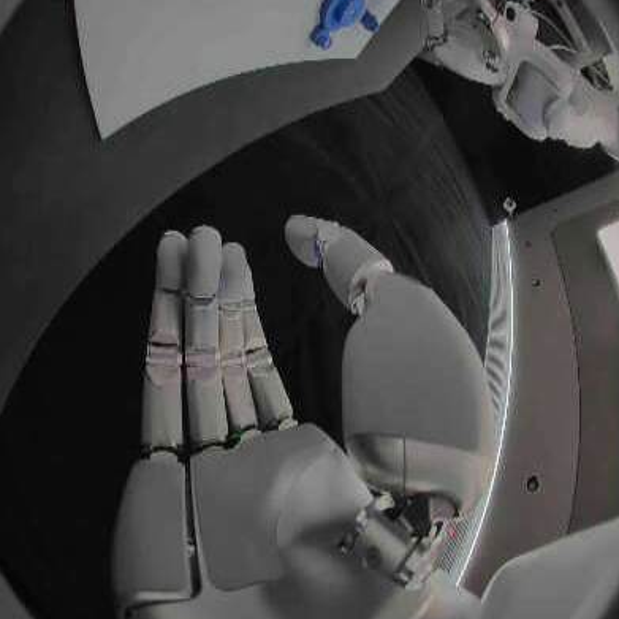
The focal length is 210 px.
(1) Say how far the surface at 371,217 is from the surface at 469,320. Reply in plain English.
Solution: I get 3.4 ft.
(2) Need depth of the surface at 393,170 from the camera. Reply in plain English.
Solution: 3.5 ft.
(3) Tell me whether the surface at 412,132 is closer to the camera than the surface at 371,217. True or false?
Solution: False
(4) How much greater is the camera distance to the surface at 423,94 than to the surface at 157,108? Reply in plain English.
Solution: 5.5 ft.
(5) How much distance separates the camera from the surface at 469,320? Reply in plain English.
Solution: About 4.2 ft.
(6) Depth to the surface at 469,284, please. Reply in plain English.
Solution: Depth: 4.5 ft.
